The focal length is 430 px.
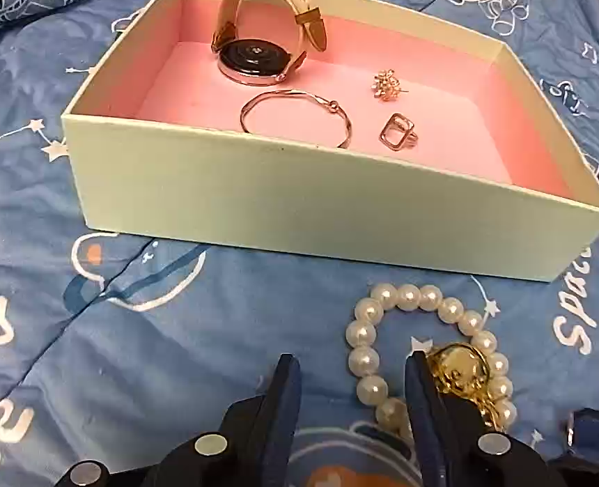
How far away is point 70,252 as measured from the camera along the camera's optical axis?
0.434ft

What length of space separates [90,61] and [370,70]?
0.539 ft

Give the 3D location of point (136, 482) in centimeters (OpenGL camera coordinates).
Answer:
(-3.5, -4.8, -7.4)

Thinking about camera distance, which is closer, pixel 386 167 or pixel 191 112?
pixel 386 167

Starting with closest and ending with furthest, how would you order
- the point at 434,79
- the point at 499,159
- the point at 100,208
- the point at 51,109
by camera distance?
the point at 100,208 < the point at 51,109 < the point at 499,159 < the point at 434,79

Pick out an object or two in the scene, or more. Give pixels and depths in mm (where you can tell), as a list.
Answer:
- watch [255, 57]: 216 mm
- pearl bracelet [391, 334]

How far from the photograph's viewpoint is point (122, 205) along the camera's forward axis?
0.434ft

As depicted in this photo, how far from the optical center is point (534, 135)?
0.625ft

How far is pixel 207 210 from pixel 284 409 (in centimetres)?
6.7

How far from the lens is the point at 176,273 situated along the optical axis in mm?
140

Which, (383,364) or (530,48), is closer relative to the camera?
(383,364)

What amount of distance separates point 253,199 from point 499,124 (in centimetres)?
17.1

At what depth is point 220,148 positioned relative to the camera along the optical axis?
0.114 metres

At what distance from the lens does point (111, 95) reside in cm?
13.9

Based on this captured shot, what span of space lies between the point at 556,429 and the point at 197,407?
5.08 inches

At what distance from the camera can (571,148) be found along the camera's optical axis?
0.161 metres

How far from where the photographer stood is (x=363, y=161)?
4.64 inches

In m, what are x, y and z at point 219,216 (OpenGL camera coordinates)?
(-0.026, 0.009, -0.137)
